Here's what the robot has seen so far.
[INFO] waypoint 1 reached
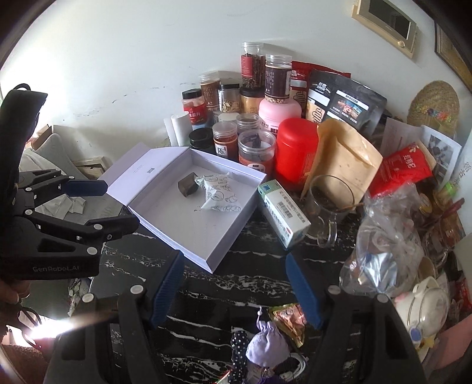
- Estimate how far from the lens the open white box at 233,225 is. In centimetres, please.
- 31.6 centimeters
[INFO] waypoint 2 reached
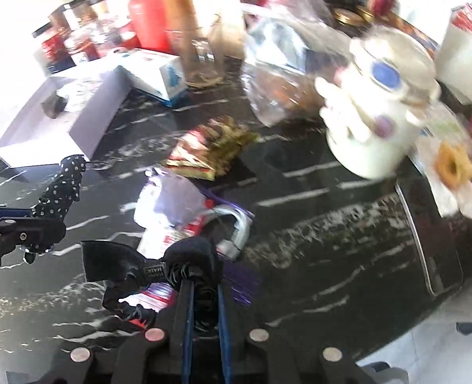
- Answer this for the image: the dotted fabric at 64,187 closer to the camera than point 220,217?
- Yes
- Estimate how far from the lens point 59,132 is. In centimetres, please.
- 34.0 centimeters
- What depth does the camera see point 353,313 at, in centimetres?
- 18.7 centimeters
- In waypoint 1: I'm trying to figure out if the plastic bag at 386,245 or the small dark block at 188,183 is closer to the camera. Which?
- The plastic bag
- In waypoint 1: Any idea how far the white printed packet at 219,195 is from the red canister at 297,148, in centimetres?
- 18.1 centimeters
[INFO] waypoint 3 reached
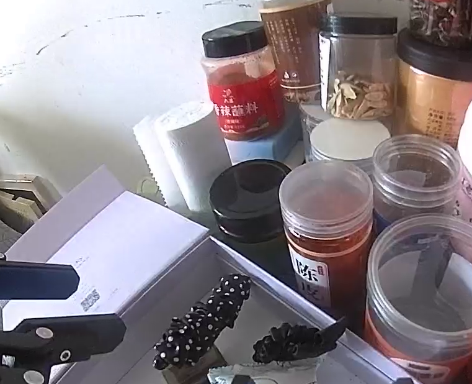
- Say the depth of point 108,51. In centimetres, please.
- 45.6 centimeters
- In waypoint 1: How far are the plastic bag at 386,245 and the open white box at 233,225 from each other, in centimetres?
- 25.8 centimeters
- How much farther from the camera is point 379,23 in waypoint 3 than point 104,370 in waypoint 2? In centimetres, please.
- 19.3 centimeters
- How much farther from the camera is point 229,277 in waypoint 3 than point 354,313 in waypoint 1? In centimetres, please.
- 22.4 centimeters
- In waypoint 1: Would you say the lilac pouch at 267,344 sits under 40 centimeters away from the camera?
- Yes
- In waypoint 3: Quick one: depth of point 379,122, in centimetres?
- 27.7 centimeters
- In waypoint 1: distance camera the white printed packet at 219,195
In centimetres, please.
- 36.5 centimeters
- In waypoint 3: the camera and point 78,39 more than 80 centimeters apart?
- No
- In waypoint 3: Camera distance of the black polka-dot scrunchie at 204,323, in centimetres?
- 24.2 centimeters
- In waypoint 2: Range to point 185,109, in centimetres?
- 33.8 centimeters
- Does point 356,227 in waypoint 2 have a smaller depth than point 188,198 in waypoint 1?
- Yes
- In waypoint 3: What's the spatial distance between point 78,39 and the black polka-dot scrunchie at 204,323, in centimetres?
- 42.3 centimeters
